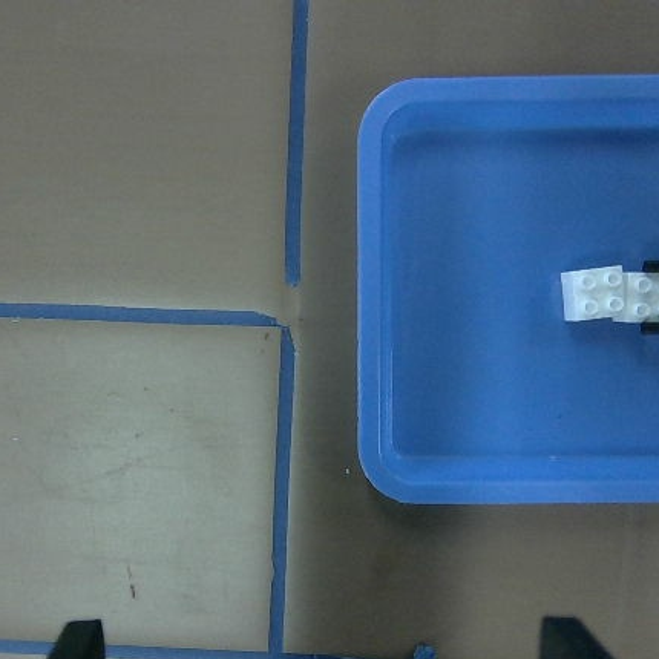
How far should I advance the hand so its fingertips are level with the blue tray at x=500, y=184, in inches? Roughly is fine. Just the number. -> 13
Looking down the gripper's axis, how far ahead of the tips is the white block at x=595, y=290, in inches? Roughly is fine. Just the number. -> 12
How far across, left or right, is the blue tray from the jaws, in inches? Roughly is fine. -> 5 right
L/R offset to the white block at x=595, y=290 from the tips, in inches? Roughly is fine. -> 8 right
